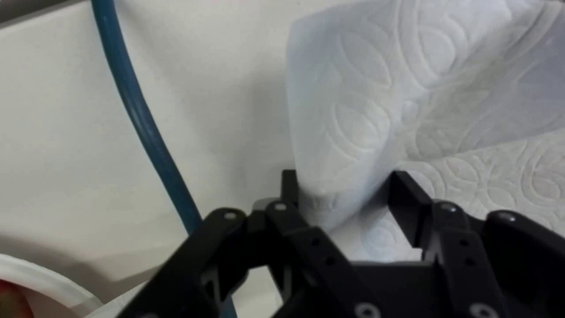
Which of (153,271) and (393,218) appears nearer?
(393,218)

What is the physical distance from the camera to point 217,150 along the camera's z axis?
19.2cm

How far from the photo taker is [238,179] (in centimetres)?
20.7

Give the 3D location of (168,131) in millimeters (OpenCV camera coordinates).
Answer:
(-64, -16, 180)

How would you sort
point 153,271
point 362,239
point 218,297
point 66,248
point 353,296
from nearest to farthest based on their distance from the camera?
point 353,296, point 218,297, point 362,239, point 66,248, point 153,271

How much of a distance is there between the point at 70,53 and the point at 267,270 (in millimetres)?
199

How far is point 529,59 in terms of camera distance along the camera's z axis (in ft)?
0.42

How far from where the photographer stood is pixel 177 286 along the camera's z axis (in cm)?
8.5

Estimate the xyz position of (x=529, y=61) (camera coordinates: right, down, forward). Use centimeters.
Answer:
(9.7, -3.9, 12.8)

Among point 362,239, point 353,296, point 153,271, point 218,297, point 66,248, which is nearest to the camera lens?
point 353,296

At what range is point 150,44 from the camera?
156 millimetres

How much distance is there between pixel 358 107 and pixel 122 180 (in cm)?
14.2

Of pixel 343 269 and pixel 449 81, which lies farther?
pixel 449 81

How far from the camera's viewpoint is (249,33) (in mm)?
164

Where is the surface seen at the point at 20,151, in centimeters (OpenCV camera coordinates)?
(-13.6, -0.5, 16.7)

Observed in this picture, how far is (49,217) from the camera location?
0.629 ft

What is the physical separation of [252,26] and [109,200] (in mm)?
131

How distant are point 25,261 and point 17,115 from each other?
0.09 meters

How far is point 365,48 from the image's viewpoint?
0.12m

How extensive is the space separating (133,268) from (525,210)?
25.3cm

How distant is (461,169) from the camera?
0.572 ft

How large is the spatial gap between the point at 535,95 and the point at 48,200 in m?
0.25

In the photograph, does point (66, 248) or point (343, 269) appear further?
point (66, 248)
